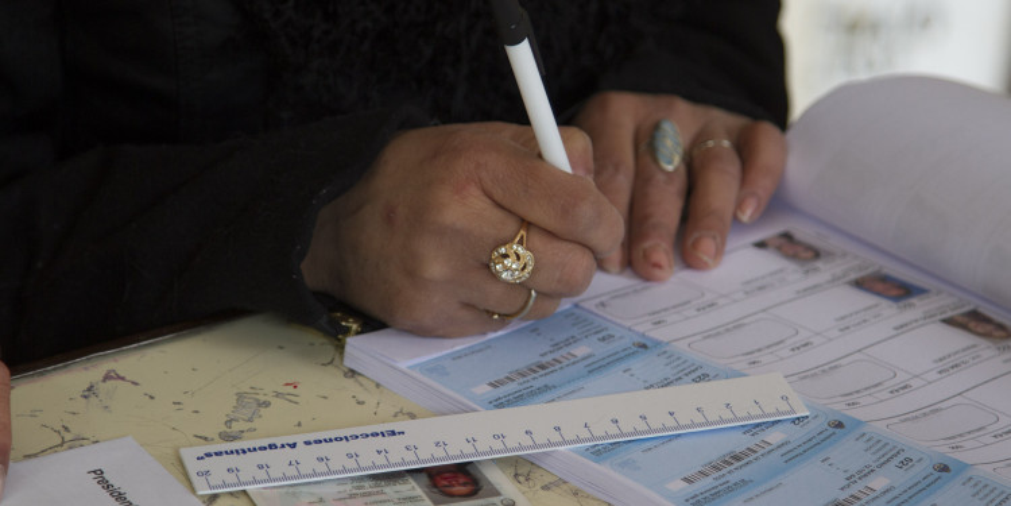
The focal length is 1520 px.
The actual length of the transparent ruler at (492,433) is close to 19.8 cm.
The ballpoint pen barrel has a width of 0.8 cm.
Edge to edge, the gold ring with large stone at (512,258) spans 1.6 cm.
